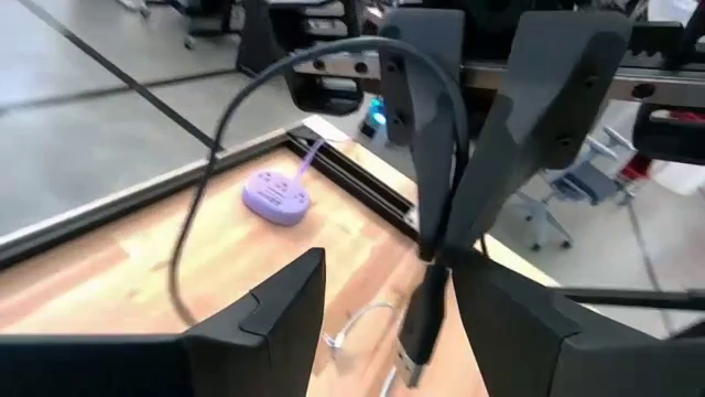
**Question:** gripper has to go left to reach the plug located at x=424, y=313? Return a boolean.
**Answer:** False

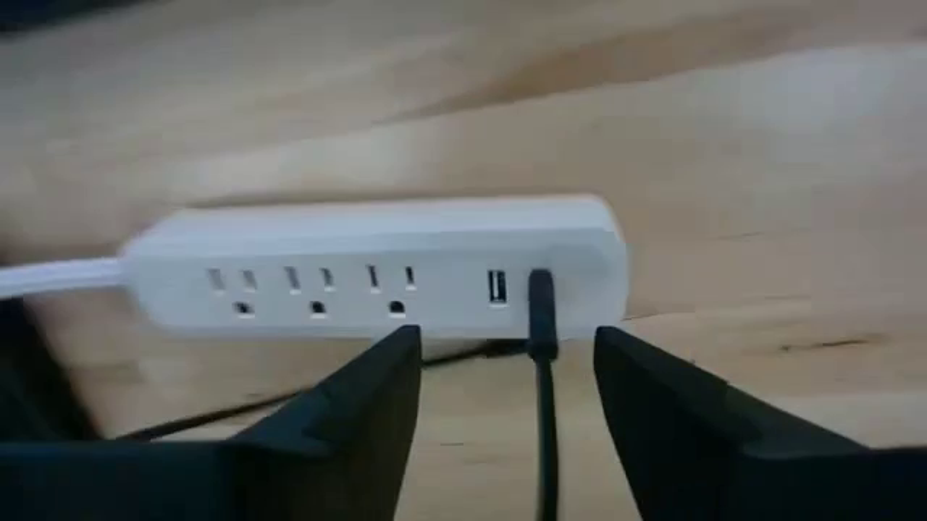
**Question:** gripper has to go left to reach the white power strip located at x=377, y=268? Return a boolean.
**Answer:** True

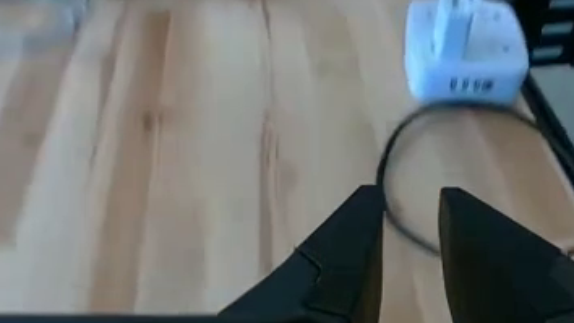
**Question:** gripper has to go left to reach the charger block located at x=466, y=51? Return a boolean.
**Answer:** False

